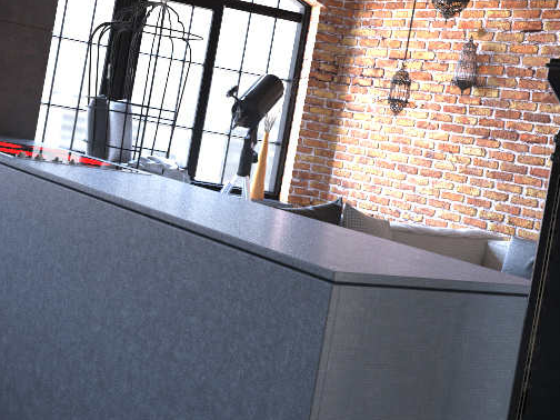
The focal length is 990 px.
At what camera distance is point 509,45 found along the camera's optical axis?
6435 millimetres

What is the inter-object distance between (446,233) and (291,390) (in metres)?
4.22

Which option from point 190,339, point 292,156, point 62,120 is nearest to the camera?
point 190,339

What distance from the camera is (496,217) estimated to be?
21.0ft

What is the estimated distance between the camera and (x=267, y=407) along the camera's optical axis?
1840mm

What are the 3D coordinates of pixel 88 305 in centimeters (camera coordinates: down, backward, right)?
(23, -247, -48)

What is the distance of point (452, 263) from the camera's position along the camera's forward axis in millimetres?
2193

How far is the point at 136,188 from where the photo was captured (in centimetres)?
275

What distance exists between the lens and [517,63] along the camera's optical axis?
20.9 feet

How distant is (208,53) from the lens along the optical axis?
777 centimetres

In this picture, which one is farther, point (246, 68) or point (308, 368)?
point (246, 68)

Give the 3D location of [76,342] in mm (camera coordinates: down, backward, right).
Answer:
(332, -2505, -512)

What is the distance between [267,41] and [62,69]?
30.7 feet

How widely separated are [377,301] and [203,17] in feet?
144

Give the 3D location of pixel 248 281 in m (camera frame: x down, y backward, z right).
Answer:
(0.14, -1.93, -0.06)

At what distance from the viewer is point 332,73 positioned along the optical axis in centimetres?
784

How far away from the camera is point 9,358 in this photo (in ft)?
9.31

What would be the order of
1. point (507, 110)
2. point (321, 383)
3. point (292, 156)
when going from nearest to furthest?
1. point (321, 383)
2. point (507, 110)
3. point (292, 156)

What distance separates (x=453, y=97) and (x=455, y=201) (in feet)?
2.39

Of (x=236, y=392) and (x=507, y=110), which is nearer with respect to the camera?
(x=236, y=392)

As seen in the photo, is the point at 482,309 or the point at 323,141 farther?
the point at 323,141

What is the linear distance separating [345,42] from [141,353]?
5876mm

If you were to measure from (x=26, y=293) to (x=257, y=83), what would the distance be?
169 inches
